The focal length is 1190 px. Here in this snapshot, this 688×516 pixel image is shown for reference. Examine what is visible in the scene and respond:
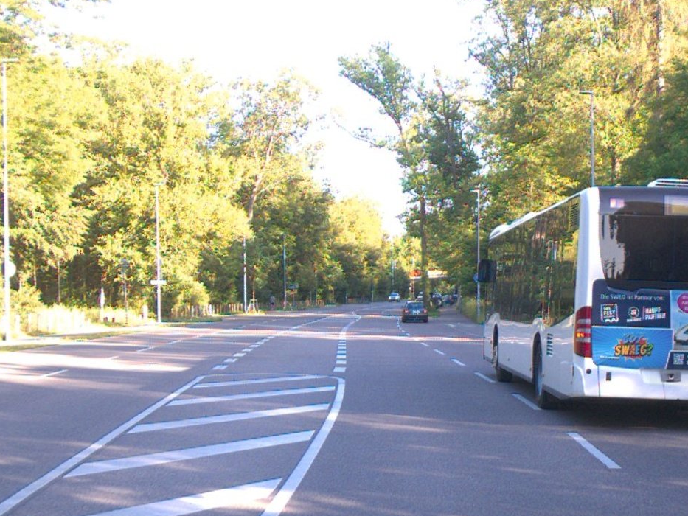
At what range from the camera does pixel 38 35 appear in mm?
52911

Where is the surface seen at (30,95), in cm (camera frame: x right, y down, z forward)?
(-1225, -607, 4786)

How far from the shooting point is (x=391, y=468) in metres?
10.7

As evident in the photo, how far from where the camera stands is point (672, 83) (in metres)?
59.7

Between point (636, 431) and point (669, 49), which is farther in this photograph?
point (669, 49)

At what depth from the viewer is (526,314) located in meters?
19.3

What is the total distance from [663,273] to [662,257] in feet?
0.66

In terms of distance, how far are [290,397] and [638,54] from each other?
5623cm

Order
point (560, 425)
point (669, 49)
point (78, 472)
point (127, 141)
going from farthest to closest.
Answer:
point (127, 141)
point (669, 49)
point (560, 425)
point (78, 472)

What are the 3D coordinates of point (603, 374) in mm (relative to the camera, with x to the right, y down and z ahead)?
(2987, 1270, 13519)

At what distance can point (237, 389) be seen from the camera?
779 inches

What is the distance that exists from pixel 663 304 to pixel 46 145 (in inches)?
1544

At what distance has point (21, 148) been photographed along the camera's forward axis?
155ft

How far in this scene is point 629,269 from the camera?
530 inches

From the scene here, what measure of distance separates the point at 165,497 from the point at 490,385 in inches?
506

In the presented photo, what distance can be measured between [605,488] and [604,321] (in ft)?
13.1

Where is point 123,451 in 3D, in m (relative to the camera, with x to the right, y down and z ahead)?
(-2.17, 1.82, 11.84)

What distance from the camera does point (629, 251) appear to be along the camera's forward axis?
13.6 meters

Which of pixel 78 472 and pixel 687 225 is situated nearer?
pixel 78 472

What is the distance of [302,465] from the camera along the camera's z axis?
11009 millimetres

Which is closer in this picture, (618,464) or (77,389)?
(618,464)

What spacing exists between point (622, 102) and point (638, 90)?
5.32m

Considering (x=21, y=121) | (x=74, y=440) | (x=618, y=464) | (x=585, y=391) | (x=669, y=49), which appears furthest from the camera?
(x=669, y=49)
